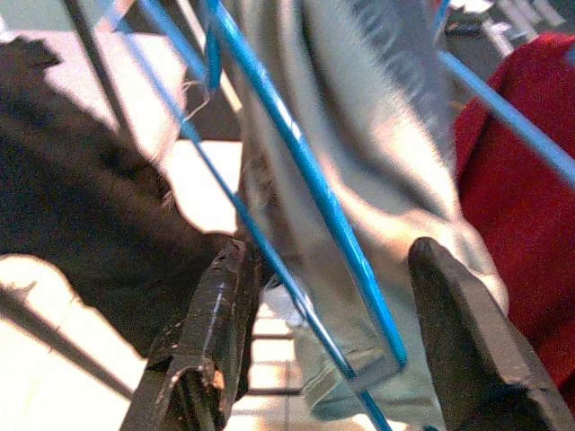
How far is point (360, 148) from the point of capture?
0.114m

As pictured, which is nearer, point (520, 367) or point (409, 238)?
point (520, 367)

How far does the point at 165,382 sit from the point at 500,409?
5.8cm

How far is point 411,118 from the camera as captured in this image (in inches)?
4.55

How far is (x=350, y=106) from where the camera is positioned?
4.31 inches

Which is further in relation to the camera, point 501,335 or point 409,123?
point 409,123

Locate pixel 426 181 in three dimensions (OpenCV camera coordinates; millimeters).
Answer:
(43, -10, 114)

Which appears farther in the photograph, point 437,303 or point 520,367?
point 437,303

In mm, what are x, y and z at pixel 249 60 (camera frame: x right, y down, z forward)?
(-10, -37, 88)

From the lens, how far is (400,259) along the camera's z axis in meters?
0.109

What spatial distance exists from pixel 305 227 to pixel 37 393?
0.872m

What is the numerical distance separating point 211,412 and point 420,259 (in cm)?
6.2

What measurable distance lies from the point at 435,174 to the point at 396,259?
1.18 inches

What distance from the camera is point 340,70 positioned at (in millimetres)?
107

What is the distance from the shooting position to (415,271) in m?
0.098

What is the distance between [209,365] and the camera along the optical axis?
0.066 metres

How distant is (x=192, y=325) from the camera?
7.1 centimetres
